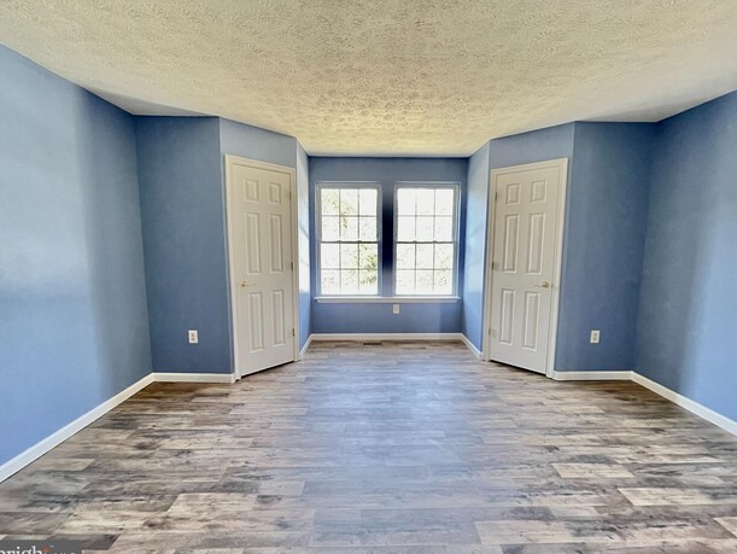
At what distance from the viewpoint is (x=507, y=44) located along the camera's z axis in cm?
170

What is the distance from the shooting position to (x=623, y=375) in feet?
10.1

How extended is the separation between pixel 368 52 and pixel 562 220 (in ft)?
7.48

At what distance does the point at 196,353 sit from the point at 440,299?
9.60 feet

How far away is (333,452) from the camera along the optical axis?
2.01 meters

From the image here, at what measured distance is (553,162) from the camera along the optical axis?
3006 mm

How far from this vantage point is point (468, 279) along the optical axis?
162 inches

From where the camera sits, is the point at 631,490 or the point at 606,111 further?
the point at 606,111

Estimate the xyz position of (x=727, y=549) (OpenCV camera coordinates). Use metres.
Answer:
(1.54, 1.17, 1.33)

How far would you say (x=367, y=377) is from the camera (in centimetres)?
315

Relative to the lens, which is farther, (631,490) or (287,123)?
(287,123)

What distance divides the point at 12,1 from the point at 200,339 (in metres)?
2.40

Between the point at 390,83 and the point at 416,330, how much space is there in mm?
3041

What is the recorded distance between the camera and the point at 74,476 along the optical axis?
1815 mm

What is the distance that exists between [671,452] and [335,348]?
309 centimetres

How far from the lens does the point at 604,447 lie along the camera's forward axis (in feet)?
6.69

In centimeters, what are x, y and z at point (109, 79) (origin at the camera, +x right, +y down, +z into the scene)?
(-170, -130, 216)

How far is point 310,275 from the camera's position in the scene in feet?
14.1

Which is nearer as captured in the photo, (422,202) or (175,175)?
(175,175)

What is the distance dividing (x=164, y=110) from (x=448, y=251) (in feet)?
11.0

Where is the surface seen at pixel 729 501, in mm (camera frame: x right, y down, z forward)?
(1838, 1143, 1590)

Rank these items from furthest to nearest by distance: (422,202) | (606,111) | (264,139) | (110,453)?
(422,202), (264,139), (606,111), (110,453)

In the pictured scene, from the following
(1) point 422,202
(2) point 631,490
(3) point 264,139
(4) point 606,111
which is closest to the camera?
(2) point 631,490
